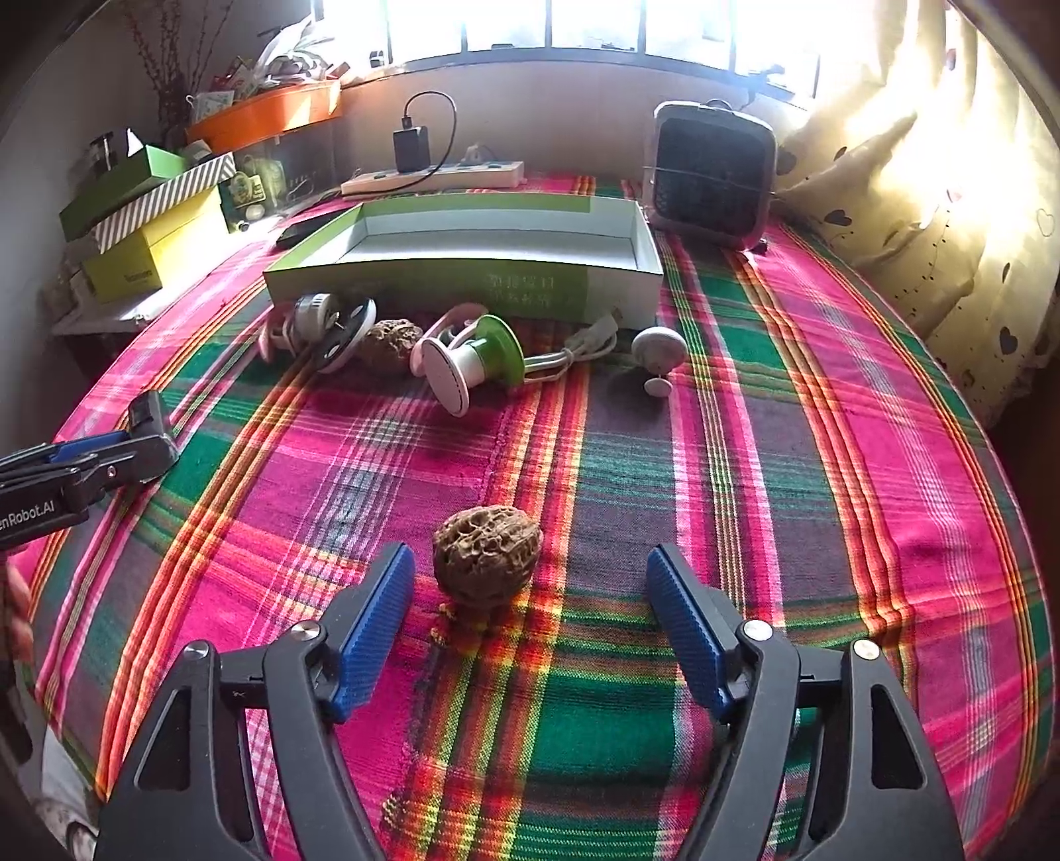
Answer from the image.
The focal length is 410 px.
<question>If this photo were converted to a disparity image with closer points shown lighter, which would be lighter, the charger or the brown wrinkled walnut?
(1) the brown wrinkled walnut (2) the charger</question>
<answer>1</answer>
<question>If a cord tied at the lens exactly reached the charger, would it be too short for the brown wrinkled walnut?
(1) no (2) yes</question>
<answer>1</answer>
